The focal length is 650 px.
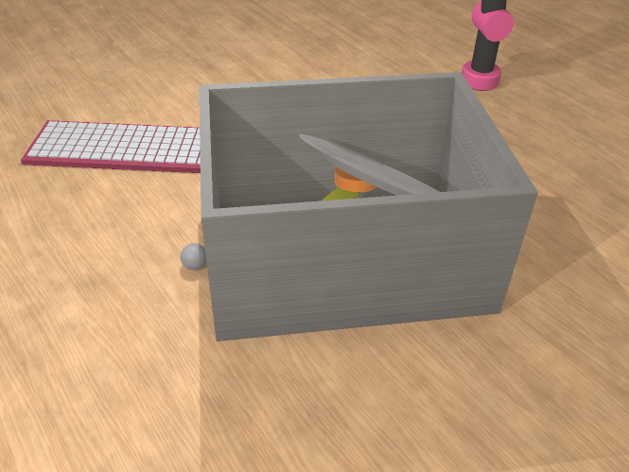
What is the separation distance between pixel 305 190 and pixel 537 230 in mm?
386

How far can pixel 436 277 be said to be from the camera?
2.805ft

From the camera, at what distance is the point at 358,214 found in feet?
2.495

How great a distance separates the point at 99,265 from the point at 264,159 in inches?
11.81

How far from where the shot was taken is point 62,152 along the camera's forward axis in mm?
1163

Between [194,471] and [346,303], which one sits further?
[346,303]

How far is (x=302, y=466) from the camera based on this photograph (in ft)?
2.458

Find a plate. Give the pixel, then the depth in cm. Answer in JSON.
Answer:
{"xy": [369, 167], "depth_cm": 99.5}

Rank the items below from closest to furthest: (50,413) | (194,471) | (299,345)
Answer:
(194,471) → (50,413) → (299,345)

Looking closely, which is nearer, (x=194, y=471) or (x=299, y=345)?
(x=194, y=471)

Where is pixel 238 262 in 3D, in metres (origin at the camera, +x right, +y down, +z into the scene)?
(-0.091, 0.032, 0.786)

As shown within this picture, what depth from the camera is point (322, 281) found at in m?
0.829

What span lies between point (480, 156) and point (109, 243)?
0.577 metres

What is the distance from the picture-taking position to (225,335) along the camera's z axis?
873mm

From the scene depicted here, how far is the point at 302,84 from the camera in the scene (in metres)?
0.957

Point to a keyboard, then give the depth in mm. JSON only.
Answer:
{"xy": [115, 147], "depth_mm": 1181}

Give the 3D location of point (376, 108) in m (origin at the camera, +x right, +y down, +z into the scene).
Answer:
(0.097, -0.198, 1.003)

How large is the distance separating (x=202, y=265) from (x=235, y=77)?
59.6 cm

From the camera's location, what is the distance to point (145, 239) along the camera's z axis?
40.30 inches

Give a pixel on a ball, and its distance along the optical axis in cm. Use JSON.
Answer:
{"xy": [193, 256], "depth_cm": 95.0}
